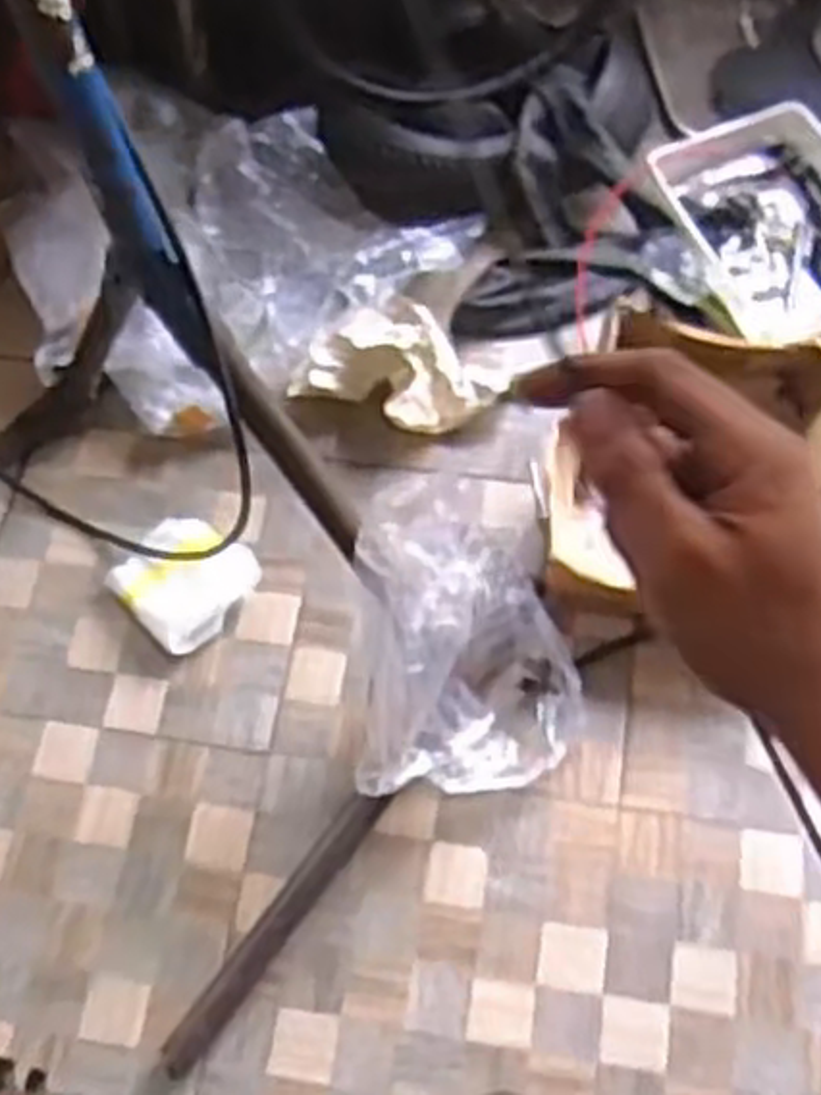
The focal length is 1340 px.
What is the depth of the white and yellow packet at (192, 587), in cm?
161.2
